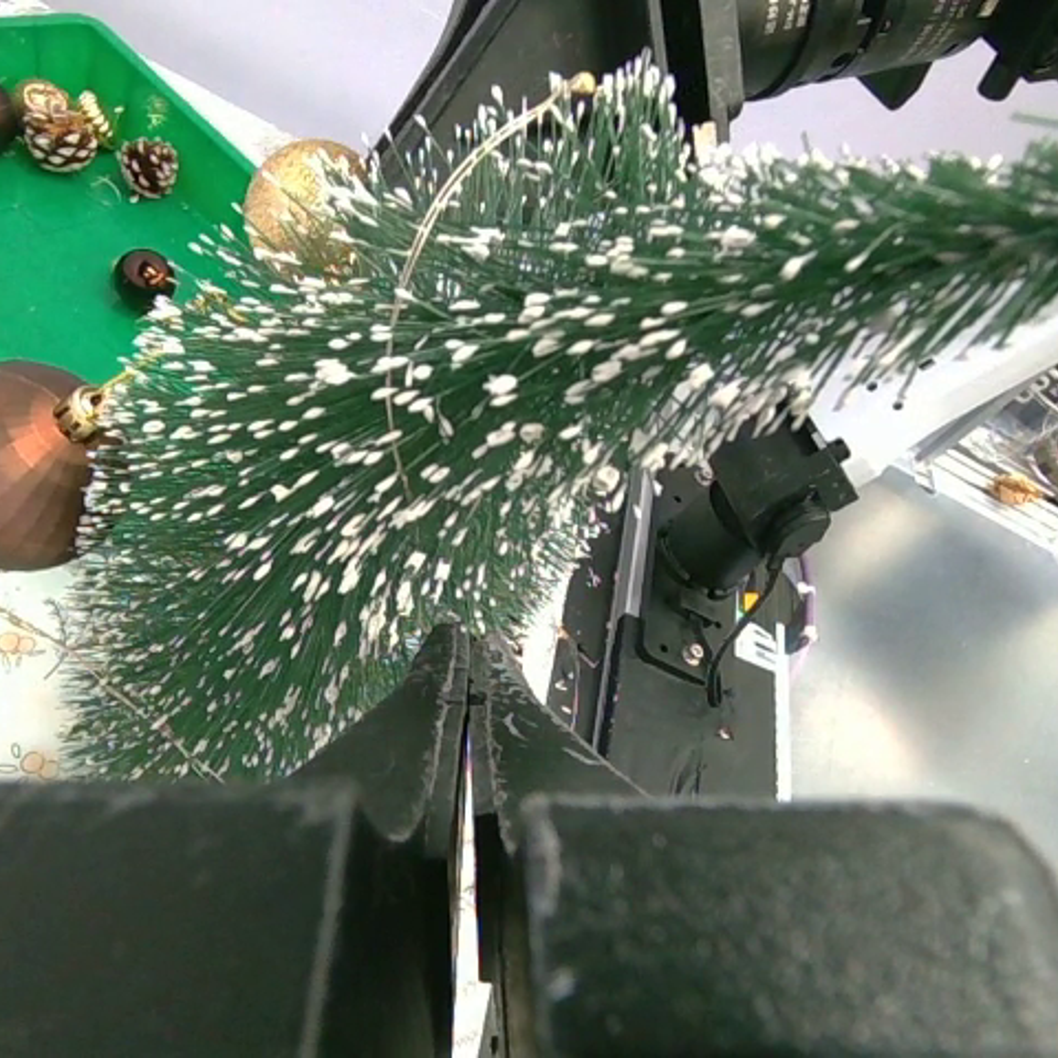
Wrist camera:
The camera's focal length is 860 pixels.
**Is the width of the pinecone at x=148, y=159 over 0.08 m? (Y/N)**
N.

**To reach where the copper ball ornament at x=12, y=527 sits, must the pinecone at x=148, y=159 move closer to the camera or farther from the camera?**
closer

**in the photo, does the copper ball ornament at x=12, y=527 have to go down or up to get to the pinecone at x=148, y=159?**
up

